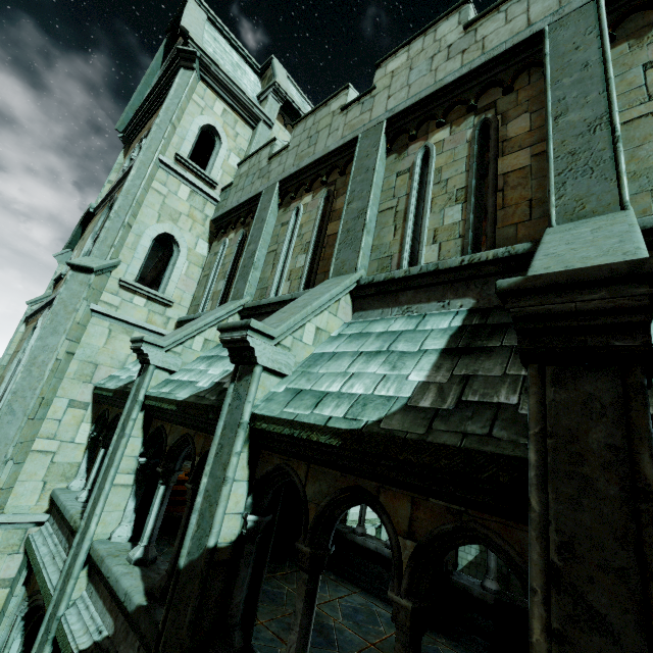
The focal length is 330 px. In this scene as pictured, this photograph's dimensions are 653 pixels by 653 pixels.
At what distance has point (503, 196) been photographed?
4312mm

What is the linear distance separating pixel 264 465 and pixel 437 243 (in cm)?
376

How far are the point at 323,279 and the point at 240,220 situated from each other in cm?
496

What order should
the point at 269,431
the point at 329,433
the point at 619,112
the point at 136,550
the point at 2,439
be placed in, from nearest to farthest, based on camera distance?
the point at 329,433 < the point at 269,431 < the point at 619,112 < the point at 136,550 < the point at 2,439

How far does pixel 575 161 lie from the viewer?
142 inches

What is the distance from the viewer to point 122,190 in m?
8.99

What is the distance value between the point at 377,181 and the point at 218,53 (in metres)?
11.4

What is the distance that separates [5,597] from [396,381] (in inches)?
378

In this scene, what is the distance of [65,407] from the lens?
25.2 feet

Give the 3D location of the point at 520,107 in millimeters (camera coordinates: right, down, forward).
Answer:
(2770, -3119, 4652)

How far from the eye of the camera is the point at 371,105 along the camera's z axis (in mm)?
6906

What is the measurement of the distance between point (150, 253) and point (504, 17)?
12233mm

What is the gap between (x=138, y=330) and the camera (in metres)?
8.93

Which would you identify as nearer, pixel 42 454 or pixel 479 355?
pixel 479 355

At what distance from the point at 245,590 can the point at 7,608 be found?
6911 millimetres

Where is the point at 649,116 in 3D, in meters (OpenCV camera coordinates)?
(3.48, -2.26, 3.52)

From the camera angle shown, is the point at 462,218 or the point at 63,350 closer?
the point at 462,218

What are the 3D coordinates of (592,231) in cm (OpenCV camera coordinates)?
(238, -86, 293)

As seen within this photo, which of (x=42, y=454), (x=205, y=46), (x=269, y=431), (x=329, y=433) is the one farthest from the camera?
(x=205, y=46)

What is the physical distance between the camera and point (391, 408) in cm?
273

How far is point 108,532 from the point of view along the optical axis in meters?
5.29

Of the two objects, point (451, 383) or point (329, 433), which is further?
point (329, 433)

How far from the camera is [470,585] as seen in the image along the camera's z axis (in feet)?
21.5
